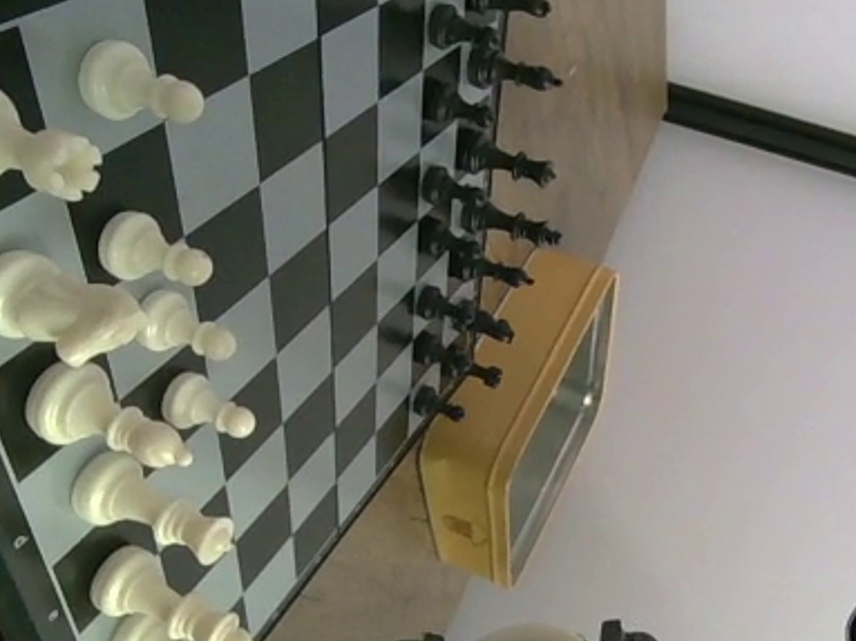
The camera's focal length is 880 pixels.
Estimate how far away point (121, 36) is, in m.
0.181
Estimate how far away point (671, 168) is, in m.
0.899
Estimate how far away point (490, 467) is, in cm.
49.9
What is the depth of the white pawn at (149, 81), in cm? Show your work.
Actual size ≈ 2.3 cm
Opposite edges: (79, 78), (190, 83)
Apparent size = √((190 − 79)² + (83 − 78)²) = 111 px
Distance = focal length × actual size / apparent size = 880 × 2.3 / 111 = 18.2 cm
